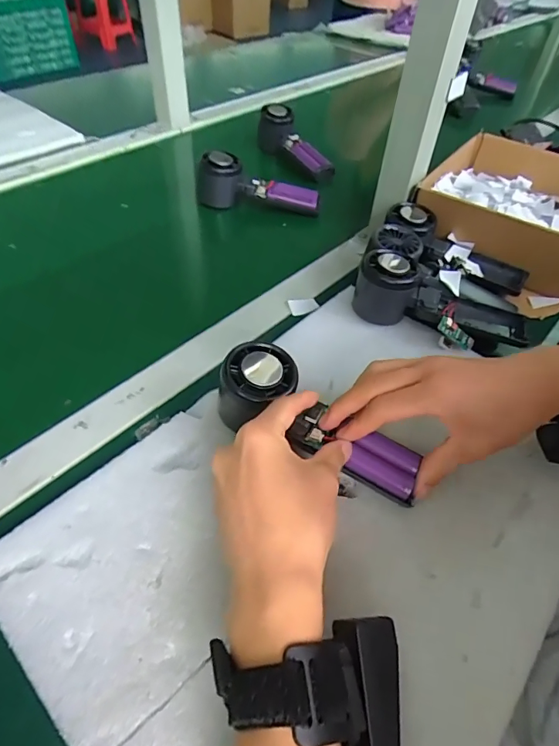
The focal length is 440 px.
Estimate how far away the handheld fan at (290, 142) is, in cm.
67.5
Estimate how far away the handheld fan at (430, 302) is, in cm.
42.0
